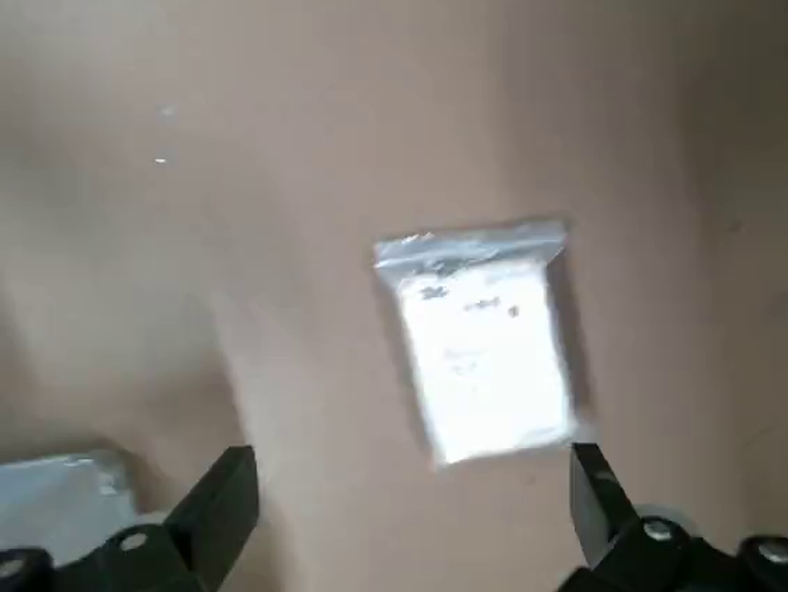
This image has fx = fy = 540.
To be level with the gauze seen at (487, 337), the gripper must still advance 0.122 m.
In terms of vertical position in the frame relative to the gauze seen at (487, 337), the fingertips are further down.
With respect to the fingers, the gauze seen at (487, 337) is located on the right.
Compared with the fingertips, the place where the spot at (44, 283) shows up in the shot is higher.
